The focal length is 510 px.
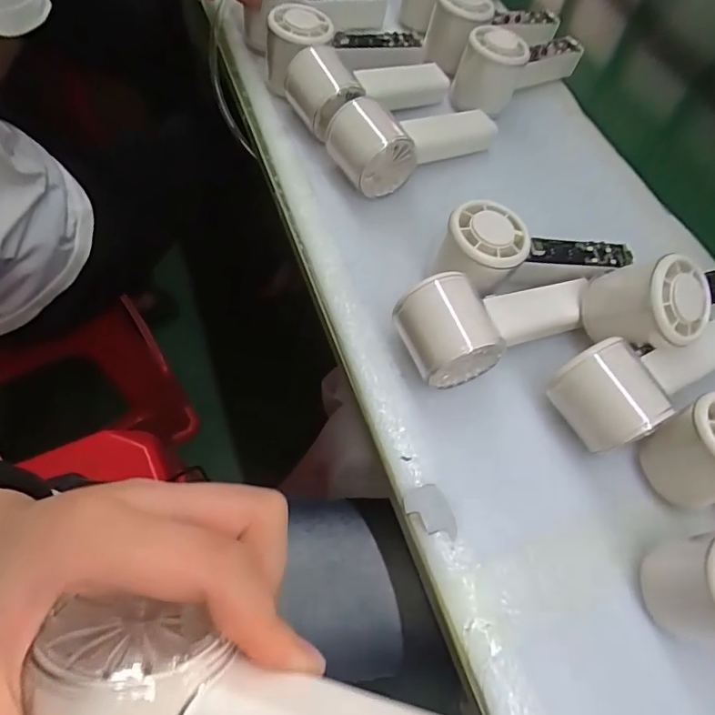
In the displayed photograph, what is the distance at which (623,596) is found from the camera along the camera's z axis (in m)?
0.288

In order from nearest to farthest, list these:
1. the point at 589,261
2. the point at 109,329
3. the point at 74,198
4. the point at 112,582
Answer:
the point at 112,582, the point at 589,261, the point at 74,198, the point at 109,329

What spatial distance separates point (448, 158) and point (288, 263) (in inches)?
29.10

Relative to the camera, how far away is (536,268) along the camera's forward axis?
361 mm

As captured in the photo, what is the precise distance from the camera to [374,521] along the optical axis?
0.387 meters

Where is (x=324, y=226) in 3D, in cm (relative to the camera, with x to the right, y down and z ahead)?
(-2.7, -10.6, 41.2)

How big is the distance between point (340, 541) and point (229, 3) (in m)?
0.506

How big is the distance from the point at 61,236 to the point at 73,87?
1.716 ft

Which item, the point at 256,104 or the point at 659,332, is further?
the point at 256,104

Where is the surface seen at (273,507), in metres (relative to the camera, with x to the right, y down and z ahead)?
(-0.026, 0.046, 0.155)

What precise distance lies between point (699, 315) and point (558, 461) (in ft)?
0.434

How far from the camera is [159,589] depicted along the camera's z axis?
13.2cm

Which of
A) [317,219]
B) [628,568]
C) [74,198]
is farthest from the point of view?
[74,198]

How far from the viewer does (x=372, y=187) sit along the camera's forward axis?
1.363 feet

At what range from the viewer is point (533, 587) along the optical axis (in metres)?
0.287

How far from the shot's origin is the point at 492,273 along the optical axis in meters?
0.336

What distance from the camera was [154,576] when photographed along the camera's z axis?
131mm

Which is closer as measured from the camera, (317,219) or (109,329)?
(317,219)

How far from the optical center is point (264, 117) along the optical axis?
0.485 m

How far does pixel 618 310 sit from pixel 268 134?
33.2cm

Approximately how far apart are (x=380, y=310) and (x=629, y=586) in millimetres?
228

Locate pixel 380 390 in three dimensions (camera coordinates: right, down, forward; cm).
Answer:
(1.5, 2.2, 34.1)
